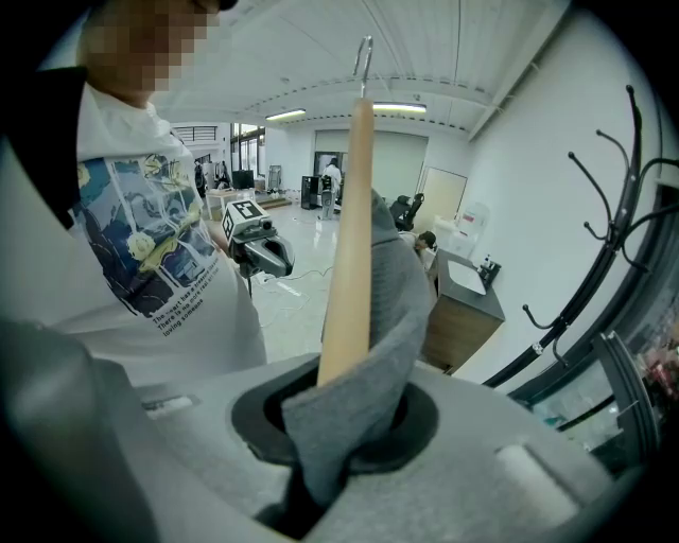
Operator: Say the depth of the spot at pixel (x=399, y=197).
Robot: 294.2 centimeters
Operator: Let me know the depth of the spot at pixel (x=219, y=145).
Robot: 410.2 centimeters
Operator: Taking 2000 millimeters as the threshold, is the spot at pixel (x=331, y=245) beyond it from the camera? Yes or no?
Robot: Yes
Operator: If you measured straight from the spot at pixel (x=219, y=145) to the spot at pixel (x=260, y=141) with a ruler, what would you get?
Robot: 160.6 centimeters
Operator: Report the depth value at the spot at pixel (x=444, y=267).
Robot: 112.2 centimeters
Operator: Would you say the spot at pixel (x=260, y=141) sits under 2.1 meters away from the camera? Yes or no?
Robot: No
